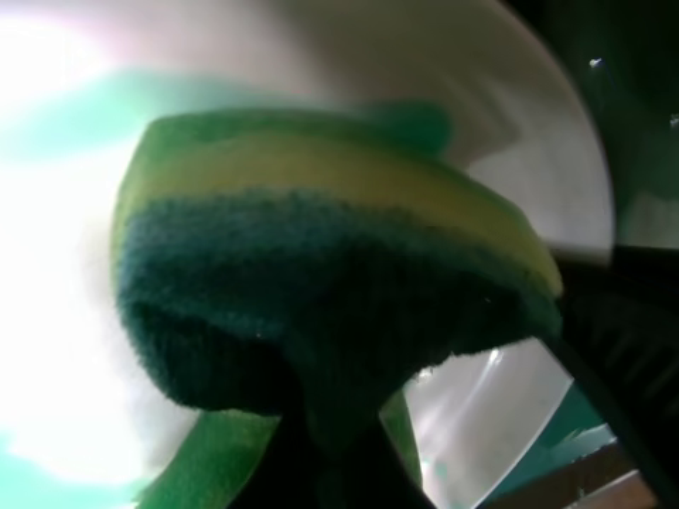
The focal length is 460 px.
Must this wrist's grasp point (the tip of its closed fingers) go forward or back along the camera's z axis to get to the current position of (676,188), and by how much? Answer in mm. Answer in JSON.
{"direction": "forward", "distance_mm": 42}

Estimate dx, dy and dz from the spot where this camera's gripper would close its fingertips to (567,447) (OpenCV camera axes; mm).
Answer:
(106, 54, 113)

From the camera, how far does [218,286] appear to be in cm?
7.3

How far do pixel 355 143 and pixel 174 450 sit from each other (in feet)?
0.263

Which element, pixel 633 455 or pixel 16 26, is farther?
pixel 633 455

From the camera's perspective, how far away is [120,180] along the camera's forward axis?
71mm

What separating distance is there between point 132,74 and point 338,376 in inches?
2.22

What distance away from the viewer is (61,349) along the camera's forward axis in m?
0.083

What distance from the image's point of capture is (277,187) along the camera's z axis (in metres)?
0.070

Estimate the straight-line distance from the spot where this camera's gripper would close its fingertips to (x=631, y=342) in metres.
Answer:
0.073

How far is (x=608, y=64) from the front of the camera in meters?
0.102

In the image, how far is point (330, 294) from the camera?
74 mm

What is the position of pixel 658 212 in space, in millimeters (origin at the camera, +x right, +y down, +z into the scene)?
(97, -13, 140)

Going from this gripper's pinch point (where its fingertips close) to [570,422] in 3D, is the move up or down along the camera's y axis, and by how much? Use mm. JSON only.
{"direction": "down", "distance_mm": 38}

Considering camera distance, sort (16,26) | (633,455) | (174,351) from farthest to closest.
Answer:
(633,455) → (174,351) → (16,26)

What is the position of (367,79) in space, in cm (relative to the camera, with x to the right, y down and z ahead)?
(0.5, -2.9, 7.7)

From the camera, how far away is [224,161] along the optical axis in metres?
0.070

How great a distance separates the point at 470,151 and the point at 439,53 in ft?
0.074

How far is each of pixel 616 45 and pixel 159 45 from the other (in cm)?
9.5

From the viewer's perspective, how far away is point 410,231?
7.5 cm

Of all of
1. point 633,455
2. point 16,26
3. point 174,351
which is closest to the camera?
point 16,26

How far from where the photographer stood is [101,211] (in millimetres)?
72

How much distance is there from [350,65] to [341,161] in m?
0.016

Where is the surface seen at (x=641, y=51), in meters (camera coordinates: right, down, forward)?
(0.069, -0.046, 0.104)

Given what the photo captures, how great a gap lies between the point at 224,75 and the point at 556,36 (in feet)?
0.223

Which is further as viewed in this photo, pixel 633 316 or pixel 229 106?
pixel 633 316

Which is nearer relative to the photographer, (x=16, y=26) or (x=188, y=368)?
(x=16, y=26)
